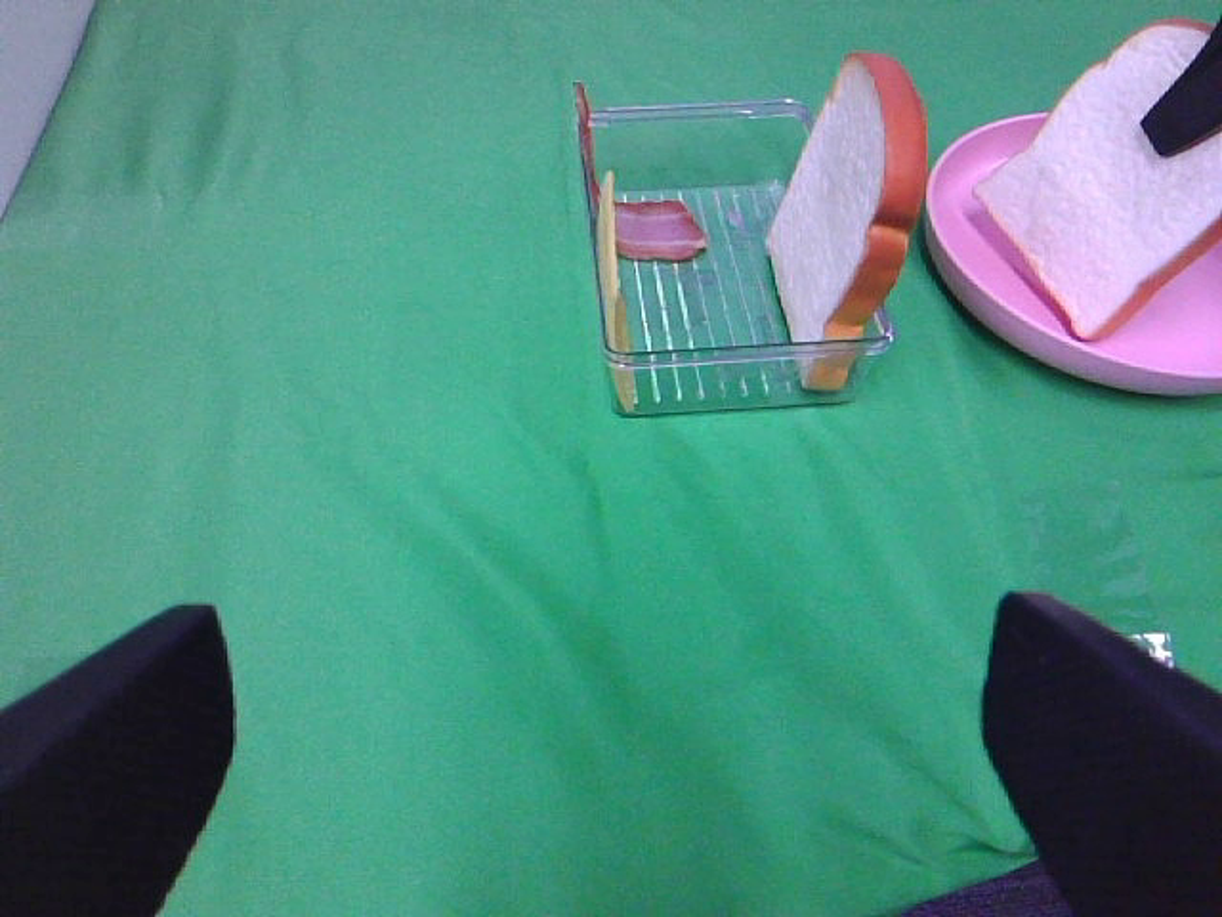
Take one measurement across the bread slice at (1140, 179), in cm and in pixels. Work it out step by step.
Actual size ≈ 10.7 cm
Edge pixels: (1066, 94), (1203, 251)
Size in pixels = √((1203 - 1066)² + (251 - 94)²) = 208 px
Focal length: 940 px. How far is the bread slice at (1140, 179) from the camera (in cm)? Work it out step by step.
Distance = focal length · actual size / size in pixels = 940 · 10.7 / 208 = 48.4 cm
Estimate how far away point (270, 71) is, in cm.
63.9
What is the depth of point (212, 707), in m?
0.115
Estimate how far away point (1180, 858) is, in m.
0.085
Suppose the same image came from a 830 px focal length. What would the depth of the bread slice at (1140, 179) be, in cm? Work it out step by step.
Distance = focal length · actual size / size in pixels = 830 · 10.7 / 208 = 42.7 cm
